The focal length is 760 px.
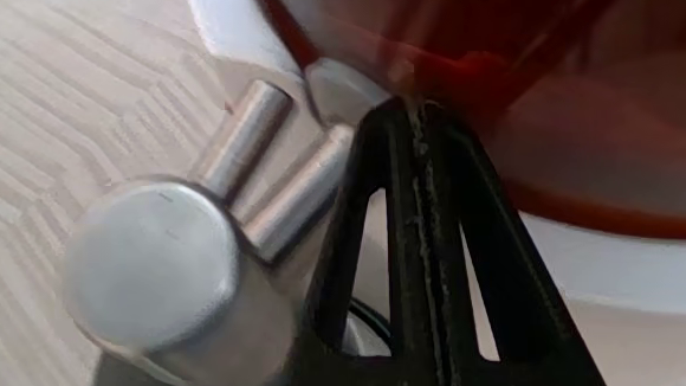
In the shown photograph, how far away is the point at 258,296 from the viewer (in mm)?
110

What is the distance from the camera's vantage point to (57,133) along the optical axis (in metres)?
0.410

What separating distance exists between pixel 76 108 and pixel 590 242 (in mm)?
344

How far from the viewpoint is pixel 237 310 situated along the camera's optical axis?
4.08 inches

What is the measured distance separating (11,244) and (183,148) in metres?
0.100

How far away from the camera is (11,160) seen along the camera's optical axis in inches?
16.00

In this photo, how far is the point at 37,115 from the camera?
0.414 metres

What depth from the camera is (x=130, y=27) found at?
1.406ft

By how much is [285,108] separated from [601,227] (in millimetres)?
61

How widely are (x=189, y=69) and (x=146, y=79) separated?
0.98 inches

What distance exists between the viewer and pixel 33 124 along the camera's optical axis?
1.354ft

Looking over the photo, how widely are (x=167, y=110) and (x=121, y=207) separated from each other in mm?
313

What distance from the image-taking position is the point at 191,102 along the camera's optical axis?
0.408m

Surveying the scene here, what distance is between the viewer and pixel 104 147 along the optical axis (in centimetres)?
40.3

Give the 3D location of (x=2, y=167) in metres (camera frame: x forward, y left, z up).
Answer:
(0.405, 0.182, 0.014)

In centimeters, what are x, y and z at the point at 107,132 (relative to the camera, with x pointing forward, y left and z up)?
(40.7, 12.7, 3.3)

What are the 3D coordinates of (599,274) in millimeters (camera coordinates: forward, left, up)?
(129, -43, -13)
